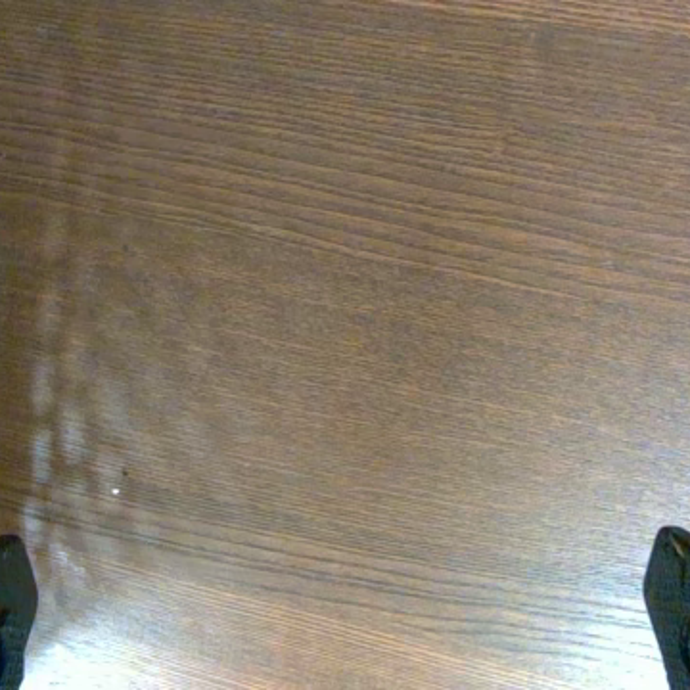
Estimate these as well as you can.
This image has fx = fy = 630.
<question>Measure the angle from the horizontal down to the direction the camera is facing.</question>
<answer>76 deg</answer>
